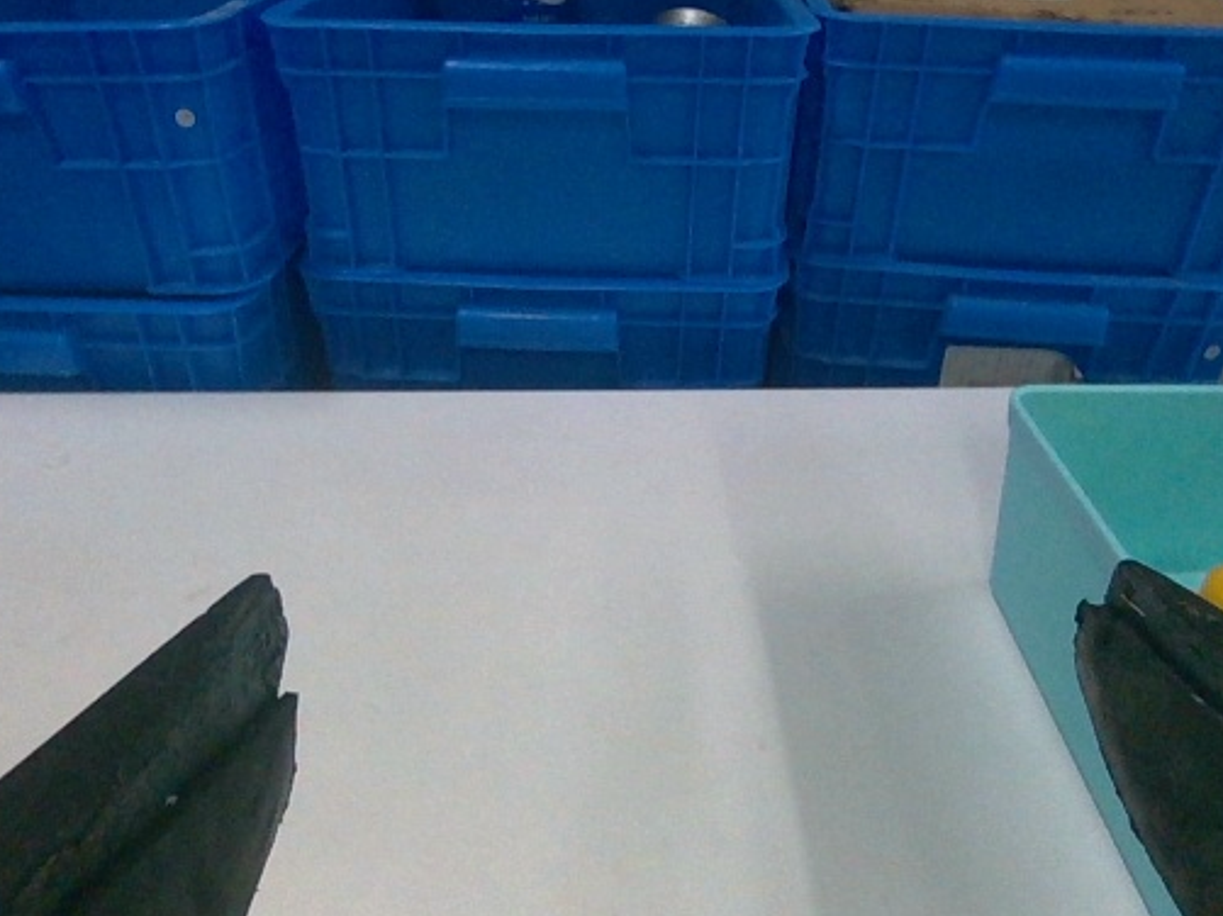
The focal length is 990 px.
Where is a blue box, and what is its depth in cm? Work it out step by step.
Pixel: (605, 144)
Edge pixels: (292, 99), (794, 104)
Apparent size = √((794 − 292)² + (104 − 99)²) = 502 px
Physical size ≈ 29.1 cm
Distance = focal length × physical size ÷ apparent size = 990 × 29.1 ÷ 502 = 57.4 cm
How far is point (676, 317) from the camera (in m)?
0.636
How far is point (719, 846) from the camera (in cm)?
34.5
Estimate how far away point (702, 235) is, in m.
0.610
